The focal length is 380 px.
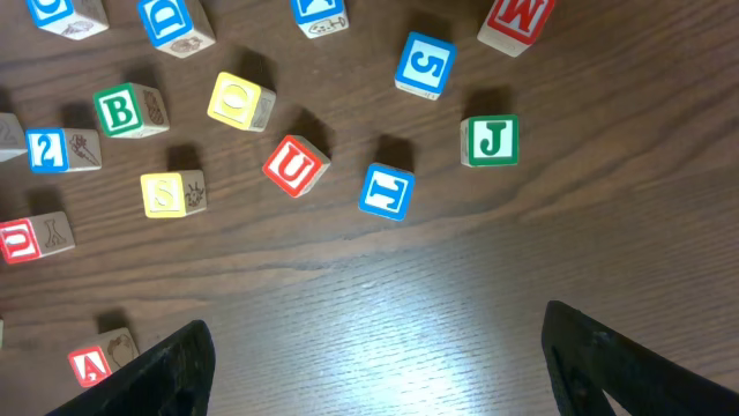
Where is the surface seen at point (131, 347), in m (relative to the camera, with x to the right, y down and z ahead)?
(-0.193, 0.116, 0.305)

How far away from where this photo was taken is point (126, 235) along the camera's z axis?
0.295 metres

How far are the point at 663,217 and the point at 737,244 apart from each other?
5.1 cm

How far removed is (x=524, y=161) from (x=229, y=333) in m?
0.260

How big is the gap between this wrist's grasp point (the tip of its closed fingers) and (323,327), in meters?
0.207

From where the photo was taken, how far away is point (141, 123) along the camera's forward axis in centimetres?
24.9

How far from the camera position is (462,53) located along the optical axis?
0.251m

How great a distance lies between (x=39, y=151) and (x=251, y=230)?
154 mm

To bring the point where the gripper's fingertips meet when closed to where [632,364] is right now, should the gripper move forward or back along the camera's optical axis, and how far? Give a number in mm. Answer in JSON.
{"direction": "back", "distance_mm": 31}

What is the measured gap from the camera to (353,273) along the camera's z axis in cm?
28.2

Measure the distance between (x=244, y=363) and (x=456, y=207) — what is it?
8.25 inches

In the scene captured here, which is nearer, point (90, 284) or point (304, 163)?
point (304, 163)

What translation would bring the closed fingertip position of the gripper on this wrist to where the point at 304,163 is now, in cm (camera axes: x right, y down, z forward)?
(-3.9, -6.2, 14.7)

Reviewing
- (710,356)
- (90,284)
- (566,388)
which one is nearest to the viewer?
(566,388)

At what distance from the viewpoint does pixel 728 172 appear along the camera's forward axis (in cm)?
24.6

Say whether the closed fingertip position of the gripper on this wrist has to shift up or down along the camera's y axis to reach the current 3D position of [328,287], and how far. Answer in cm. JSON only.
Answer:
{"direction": "down", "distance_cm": 2.7}

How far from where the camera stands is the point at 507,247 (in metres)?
0.268

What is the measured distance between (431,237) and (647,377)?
0.694 ft

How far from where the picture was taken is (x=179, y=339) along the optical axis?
0.082m

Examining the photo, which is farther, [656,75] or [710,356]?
[710,356]

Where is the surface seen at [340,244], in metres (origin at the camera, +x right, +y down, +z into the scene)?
(-0.019, 0.028, 0.279)

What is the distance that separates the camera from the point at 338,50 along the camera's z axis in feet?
0.848

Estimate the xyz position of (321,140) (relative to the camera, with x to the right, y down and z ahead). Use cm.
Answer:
(-3.2, -4.7, 26.9)

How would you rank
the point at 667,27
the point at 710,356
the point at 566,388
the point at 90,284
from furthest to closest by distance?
1. the point at 90,284
2. the point at 710,356
3. the point at 667,27
4. the point at 566,388

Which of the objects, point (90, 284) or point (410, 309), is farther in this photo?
point (90, 284)

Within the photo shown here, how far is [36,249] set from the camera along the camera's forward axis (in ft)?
0.891

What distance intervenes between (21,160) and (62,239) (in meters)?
0.073
